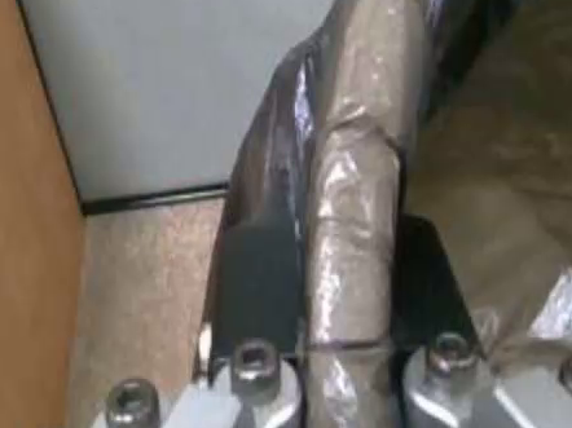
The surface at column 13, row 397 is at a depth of 510 mm.
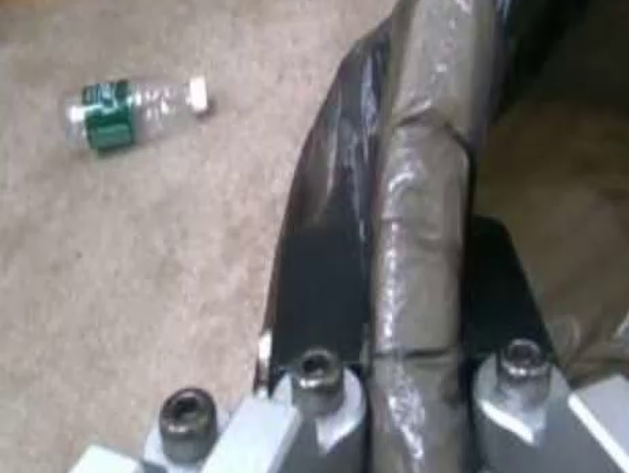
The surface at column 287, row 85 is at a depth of 859 mm.
